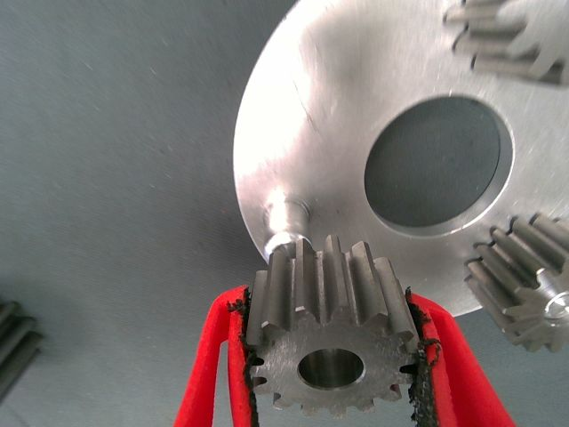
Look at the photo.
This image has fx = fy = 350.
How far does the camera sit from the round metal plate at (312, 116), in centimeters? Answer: 10.7
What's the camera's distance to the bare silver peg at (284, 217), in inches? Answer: 4.4
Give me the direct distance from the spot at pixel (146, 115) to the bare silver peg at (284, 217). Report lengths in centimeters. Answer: 5.7
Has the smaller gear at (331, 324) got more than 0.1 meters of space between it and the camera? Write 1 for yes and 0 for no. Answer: 0
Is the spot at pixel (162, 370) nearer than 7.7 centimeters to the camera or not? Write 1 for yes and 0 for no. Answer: 0
